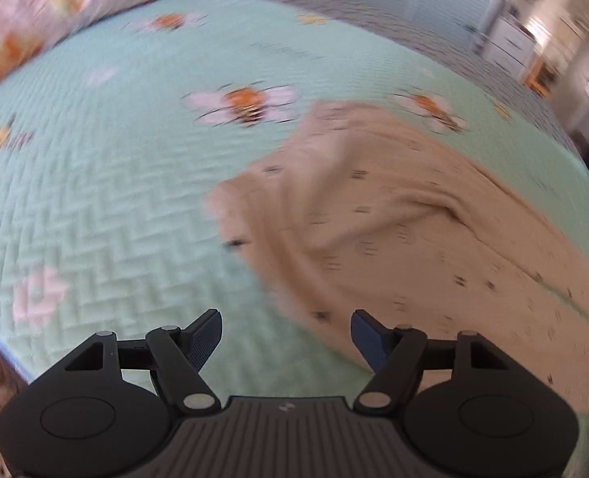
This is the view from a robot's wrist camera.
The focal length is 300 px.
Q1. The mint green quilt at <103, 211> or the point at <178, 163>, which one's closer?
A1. That's the mint green quilt at <103, 211>.

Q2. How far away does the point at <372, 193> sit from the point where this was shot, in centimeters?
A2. The camera is 27 centimeters from the point at <372, 193>.

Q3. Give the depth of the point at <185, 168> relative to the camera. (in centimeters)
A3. 26 centimeters, roughly.

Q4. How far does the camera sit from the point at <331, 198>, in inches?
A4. The point at <331, 198> sits about 10 inches away.

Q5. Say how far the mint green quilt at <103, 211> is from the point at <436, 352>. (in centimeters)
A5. Roughly 25 centimeters in a straight line.

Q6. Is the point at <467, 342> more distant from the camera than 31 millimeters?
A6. yes

